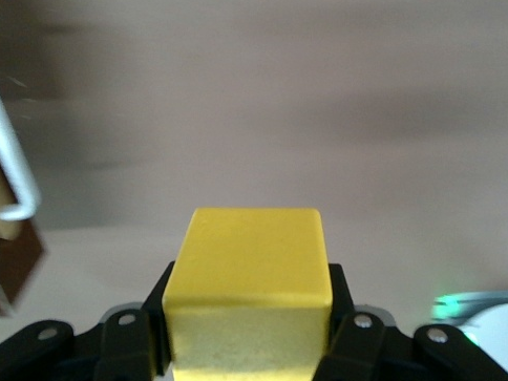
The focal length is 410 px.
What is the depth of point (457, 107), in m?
0.482
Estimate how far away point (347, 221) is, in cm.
56.1
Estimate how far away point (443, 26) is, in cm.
43.6
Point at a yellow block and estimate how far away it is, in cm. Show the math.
Pixel: (248, 293)
Opposite edges: (164, 298), (331, 298)
Span in the image = 331 - 164 = 167 px
Real span ≈ 4.8 cm
Distance = focal length * real span / span in the image = 410 * 4.8 / 167 = 11.8 cm
